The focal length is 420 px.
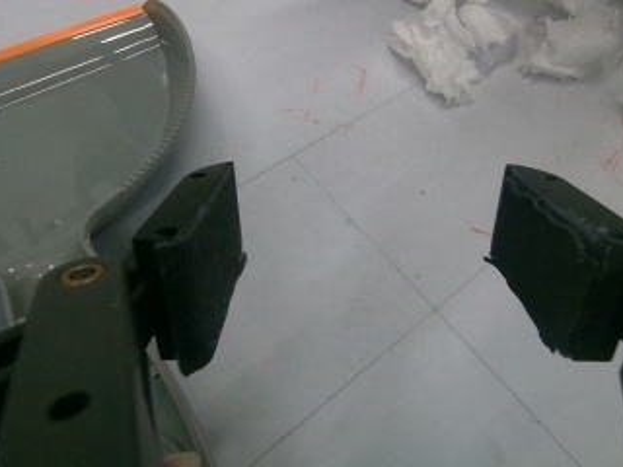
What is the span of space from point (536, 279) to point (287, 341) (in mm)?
92

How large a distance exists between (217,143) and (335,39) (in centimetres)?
9.4

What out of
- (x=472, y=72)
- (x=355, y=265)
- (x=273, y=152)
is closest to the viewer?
(x=355, y=265)

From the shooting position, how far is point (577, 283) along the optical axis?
0.075m

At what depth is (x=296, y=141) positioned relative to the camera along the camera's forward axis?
0.653 feet

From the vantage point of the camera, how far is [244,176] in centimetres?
19.0

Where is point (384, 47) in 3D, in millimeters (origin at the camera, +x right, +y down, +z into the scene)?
(41, -103, 231)

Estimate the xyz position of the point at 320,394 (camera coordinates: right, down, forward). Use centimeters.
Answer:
(0.3, 5.5, 14.4)

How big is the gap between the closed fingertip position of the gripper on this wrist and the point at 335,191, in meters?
0.079

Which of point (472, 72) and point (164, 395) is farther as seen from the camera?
point (472, 72)

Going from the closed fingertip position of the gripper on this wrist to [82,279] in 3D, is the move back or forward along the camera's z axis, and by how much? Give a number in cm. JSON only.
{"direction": "back", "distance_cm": 2.8}

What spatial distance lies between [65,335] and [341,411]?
0.326 ft

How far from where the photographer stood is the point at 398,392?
0.144m

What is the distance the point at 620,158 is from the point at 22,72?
11.56 inches

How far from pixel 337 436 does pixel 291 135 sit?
13.1 cm

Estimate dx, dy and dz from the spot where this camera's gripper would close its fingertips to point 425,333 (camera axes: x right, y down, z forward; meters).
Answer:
(0.029, 0.042, 0.046)

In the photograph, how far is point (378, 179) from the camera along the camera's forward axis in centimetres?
18.7

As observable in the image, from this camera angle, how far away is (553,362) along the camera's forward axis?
0.480 ft

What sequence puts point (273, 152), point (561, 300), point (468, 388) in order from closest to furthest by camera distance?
1. point (561, 300)
2. point (468, 388)
3. point (273, 152)

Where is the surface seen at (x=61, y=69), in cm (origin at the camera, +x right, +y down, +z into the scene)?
(-12.4, -8.2, 22.0)

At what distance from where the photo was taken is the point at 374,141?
198 mm

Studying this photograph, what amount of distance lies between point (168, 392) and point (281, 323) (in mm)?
55

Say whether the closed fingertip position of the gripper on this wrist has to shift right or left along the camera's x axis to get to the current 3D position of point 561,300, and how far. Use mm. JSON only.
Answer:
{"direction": "right", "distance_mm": 37}

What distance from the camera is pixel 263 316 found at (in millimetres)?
158

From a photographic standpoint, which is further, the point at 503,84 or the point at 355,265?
the point at 503,84

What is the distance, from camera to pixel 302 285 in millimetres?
164

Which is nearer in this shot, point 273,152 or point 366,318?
point 366,318
